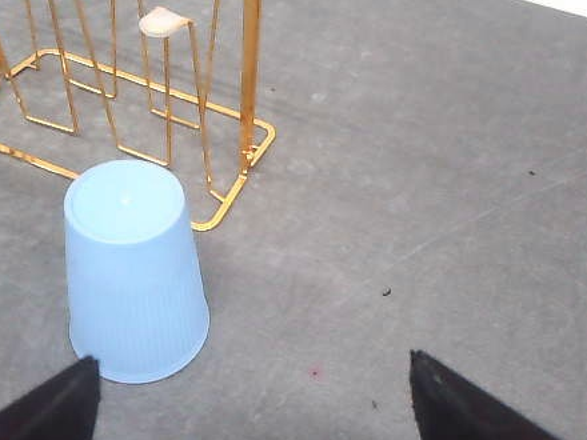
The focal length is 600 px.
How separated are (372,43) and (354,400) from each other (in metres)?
0.373

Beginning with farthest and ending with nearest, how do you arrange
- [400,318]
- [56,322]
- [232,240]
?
[232,240], [400,318], [56,322]

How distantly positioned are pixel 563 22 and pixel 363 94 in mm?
268

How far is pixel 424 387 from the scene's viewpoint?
0.382 ft

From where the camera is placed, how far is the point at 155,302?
0.297m

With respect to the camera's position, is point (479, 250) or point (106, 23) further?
point (106, 23)

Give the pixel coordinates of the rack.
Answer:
(251, 32)

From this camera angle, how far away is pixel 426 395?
0.379 ft

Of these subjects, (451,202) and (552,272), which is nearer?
(552,272)

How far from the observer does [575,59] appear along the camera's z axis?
61.3cm

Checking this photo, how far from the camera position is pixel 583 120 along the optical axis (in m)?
0.546

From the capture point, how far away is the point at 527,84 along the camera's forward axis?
576mm

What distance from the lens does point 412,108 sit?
53.2 cm

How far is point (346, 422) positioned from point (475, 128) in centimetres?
29.5

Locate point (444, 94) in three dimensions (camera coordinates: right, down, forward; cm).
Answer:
(13.5, -11.3, 55.3)

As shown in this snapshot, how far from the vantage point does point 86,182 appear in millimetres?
288

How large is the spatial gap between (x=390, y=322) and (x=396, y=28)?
13.77 inches

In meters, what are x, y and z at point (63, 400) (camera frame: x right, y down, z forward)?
(-0.039, 0.031, 0.101)
